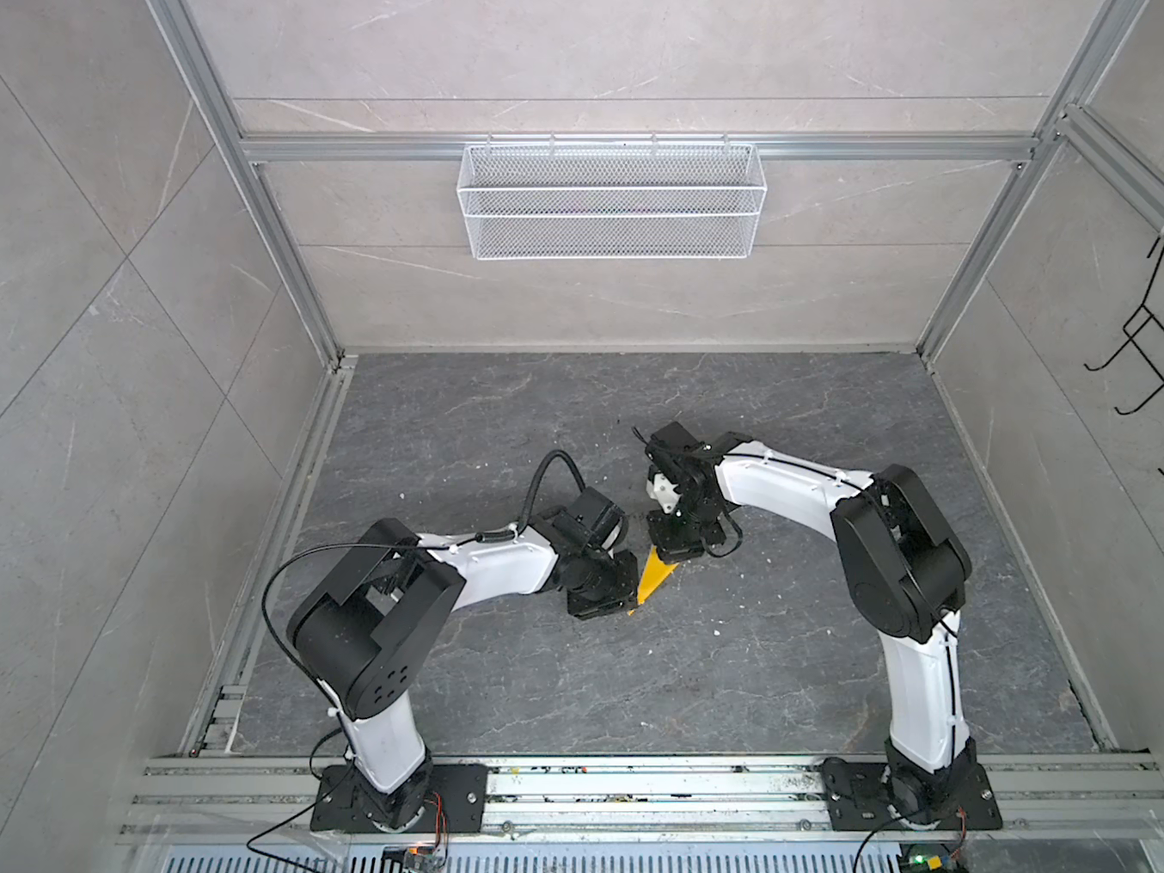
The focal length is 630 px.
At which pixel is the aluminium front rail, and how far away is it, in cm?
(264, 799), 76.1 cm
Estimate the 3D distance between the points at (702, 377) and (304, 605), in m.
0.85
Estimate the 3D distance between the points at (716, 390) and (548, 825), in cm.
73.5
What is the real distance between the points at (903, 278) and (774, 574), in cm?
61.3
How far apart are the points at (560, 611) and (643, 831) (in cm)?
28.4
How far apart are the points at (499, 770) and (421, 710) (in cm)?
12.6
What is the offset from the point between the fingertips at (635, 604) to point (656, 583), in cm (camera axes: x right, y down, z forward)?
3.2, -2.4, 2.1
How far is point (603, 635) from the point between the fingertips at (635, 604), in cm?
6.4
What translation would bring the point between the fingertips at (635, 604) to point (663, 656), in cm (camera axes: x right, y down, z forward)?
3.5, 5.8, -4.4
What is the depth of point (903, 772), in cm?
66.3
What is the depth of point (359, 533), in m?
0.98
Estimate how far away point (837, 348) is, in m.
1.27
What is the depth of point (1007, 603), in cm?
91.2
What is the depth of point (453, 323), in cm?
123.0
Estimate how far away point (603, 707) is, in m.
0.82
